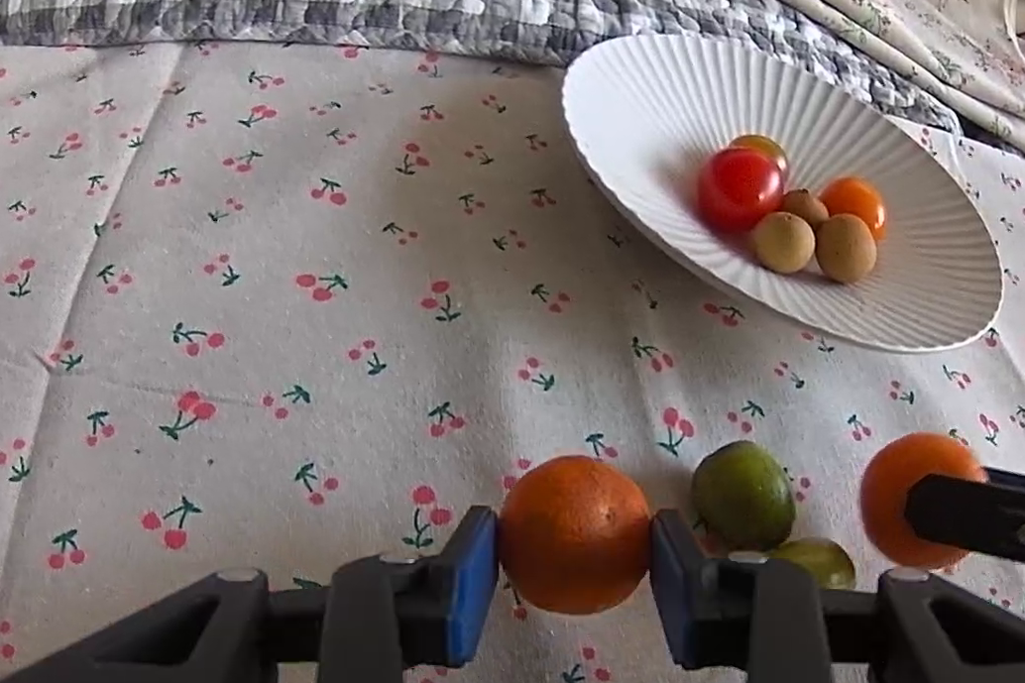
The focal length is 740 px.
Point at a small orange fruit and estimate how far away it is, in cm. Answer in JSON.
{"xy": [576, 523], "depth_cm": 13.7}
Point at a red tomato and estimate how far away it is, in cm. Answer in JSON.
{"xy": [741, 183], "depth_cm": 29.9}
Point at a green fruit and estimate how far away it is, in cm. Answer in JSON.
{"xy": [741, 488], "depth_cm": 20.7}
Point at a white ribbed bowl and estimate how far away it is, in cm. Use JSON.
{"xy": [647, 103], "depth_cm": 33.4}
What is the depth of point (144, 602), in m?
0.16
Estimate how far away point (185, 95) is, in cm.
29.1
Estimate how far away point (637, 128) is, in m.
0.32
